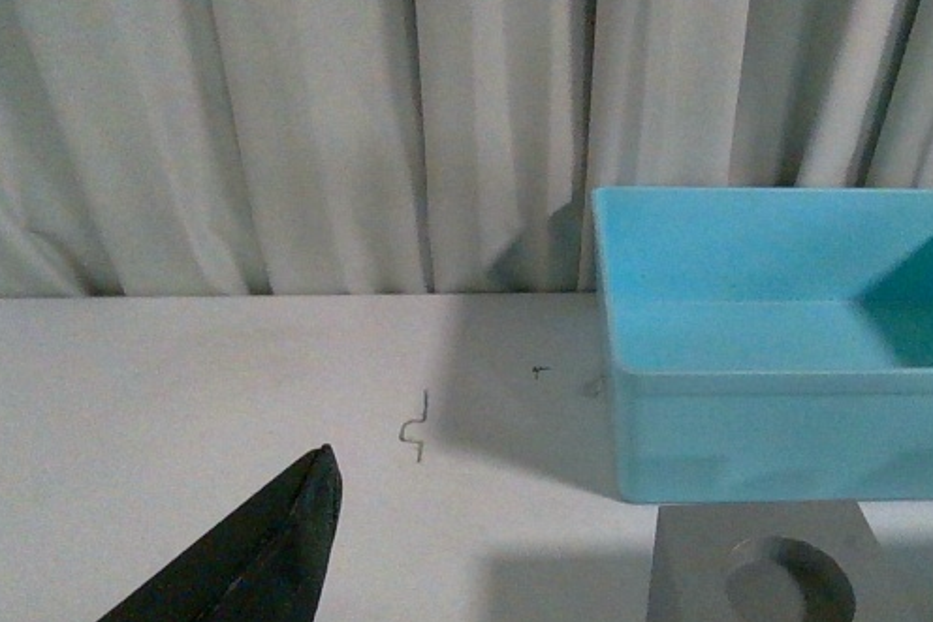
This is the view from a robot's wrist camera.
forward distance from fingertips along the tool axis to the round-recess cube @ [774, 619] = 11.7 centimeters
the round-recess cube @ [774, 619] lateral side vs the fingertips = Right
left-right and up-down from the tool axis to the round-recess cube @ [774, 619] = Right 7.6 centimeters / down 19.1 centimeters
